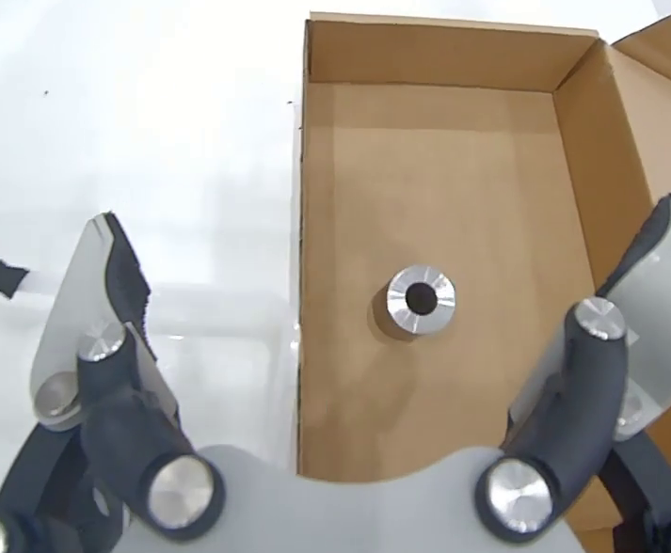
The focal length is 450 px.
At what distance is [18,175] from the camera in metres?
0.303

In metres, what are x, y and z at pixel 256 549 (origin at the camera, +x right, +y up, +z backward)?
(-0.009, -0.032, -0.061)

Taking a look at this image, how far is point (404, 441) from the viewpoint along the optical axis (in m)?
0.281

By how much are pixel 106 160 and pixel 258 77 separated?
12.1 cm

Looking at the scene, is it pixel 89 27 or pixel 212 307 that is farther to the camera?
pixel 89 27

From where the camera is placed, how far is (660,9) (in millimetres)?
1099

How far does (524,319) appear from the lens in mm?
297

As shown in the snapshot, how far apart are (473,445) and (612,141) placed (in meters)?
0.214

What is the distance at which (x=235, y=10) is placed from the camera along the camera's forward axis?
1.098 feet

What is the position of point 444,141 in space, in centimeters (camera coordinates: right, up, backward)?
(7.9, 9.9, -31.8)

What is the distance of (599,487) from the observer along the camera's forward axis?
0.281 meters

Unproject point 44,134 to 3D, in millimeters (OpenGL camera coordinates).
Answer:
(-204, 97, -309)

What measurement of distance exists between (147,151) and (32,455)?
26.4 centimetres

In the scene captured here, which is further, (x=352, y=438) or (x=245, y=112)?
(x=245, y=112)

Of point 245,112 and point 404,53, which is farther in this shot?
point 245,112

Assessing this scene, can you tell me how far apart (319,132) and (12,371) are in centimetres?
23.6

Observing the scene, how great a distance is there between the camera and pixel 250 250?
0.989ft

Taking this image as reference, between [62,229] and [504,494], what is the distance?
0.315 m

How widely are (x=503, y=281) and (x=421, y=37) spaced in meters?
0.174

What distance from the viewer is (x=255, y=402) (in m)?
0.286

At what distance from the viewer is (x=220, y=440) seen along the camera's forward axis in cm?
28.2
